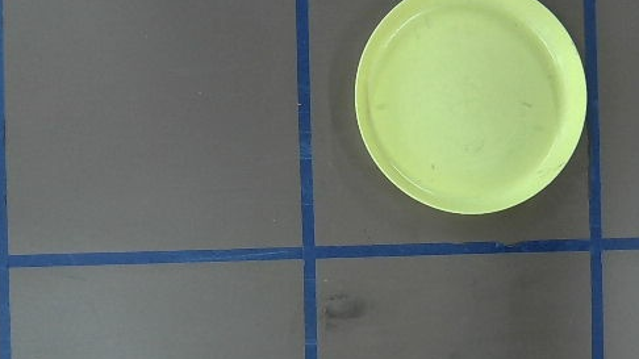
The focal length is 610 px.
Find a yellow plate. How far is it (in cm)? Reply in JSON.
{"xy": [470, 91], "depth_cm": 49.5}
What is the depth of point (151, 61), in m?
0.486
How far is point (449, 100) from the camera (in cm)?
49.5
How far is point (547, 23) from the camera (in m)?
0.486
